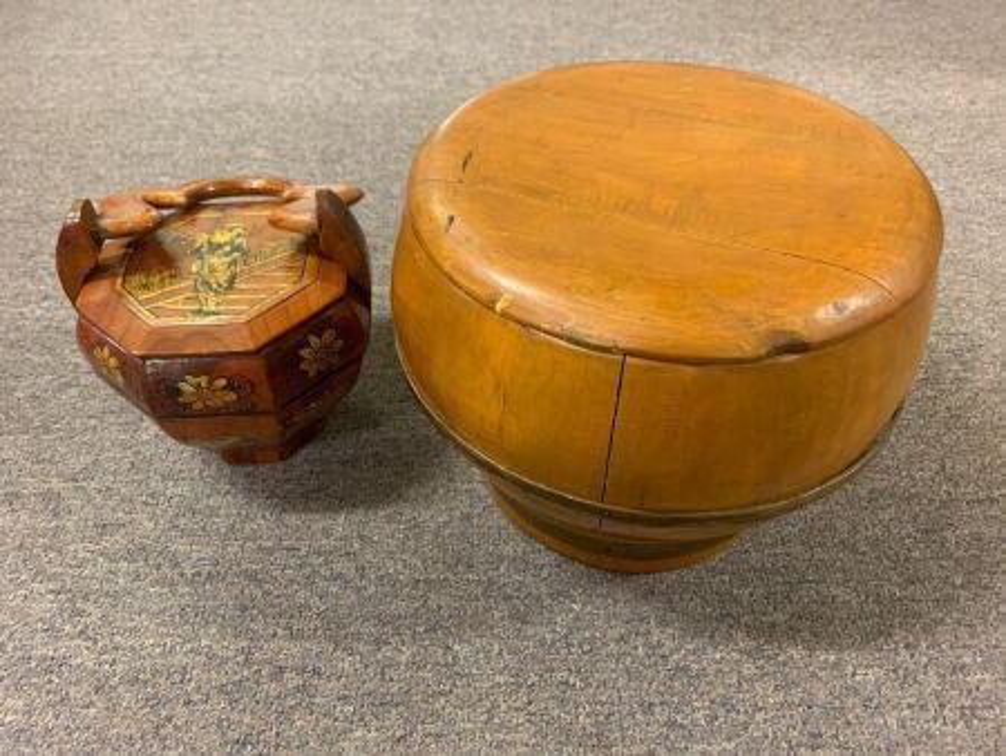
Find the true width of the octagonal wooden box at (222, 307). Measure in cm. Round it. ~20 centimeters
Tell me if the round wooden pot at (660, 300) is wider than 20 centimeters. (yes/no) yes
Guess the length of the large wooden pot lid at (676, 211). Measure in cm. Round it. ~33 centimeters
